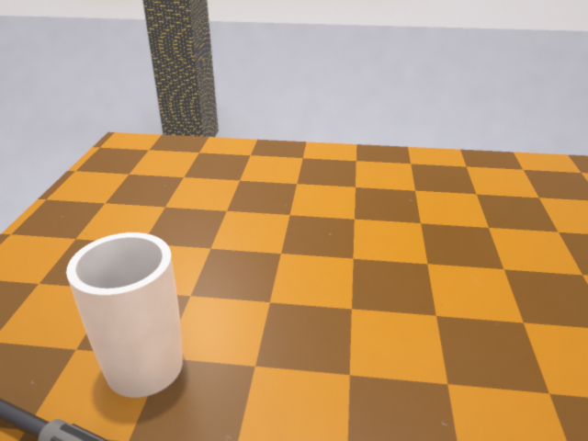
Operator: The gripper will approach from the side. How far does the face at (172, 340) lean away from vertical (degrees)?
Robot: 3
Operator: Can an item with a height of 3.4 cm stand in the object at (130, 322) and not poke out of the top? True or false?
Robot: true
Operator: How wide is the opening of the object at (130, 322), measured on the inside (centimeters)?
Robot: 4.2
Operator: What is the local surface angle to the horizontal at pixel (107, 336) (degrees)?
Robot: 89
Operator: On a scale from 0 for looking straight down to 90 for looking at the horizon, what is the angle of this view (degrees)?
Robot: 57
